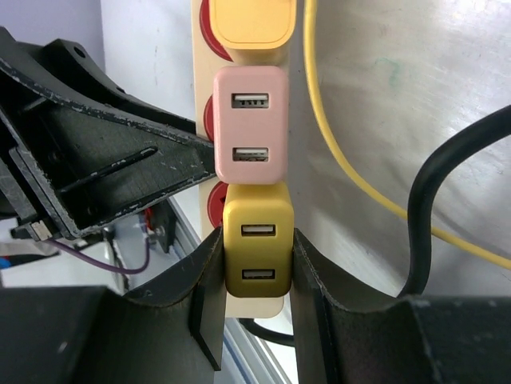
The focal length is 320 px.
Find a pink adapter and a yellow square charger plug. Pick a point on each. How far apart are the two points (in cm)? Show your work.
Pink adapter: at (251, 95), depth ≈ 10.4 cm
Yellow square charger plug: at (258, 211), depth ≈ 11.3 cm
Gap across the image ≈ 3.9 cm
Depth gap = 11.3 − 10.4 = 0.9 cm
Total distance = √(gap across the image² + depth gap²) = √(3.9² + 0.9²) = 4.0 cm
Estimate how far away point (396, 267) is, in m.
0.14
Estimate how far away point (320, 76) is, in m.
0.16
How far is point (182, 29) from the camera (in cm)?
27.5
